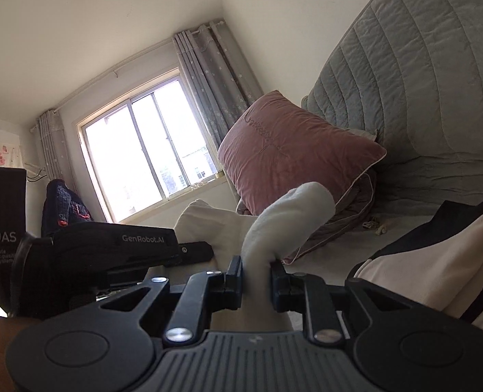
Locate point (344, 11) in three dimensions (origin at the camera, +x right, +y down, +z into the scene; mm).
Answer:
(409, -761, 772)

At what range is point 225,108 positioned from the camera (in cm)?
240.8

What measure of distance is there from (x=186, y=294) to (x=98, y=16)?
247.3 centimetres

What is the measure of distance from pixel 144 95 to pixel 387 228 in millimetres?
2867

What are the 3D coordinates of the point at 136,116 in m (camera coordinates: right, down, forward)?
(-1.220, -0.925, 2.694)

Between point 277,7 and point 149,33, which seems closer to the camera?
point 277,7

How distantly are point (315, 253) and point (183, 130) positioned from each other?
7.701 ft

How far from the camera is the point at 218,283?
0.318ft

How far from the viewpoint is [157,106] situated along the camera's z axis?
2696 millimetres

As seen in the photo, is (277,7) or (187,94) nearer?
(277,7)

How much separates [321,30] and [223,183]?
5.849 feet

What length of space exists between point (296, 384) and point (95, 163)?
124.80 inches

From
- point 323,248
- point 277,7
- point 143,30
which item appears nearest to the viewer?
point 323,248

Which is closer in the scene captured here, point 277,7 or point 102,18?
point 277,7

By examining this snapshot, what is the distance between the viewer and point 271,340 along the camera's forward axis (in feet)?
0.18

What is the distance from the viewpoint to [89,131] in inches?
104.72

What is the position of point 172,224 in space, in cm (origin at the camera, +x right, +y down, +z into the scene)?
(-71.1, 28.9, 255.6)

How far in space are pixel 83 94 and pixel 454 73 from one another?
3388 millimetres

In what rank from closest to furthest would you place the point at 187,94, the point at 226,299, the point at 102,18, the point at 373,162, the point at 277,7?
the point at 226,299, the point at 373,162, the point at 277,7, the point at 102,18, the point at 187,94

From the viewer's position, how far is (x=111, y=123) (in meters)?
2.68

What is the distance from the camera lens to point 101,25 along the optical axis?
1655 mm

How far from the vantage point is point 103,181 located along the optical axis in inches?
104.49

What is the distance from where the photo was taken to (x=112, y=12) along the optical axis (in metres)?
1.59
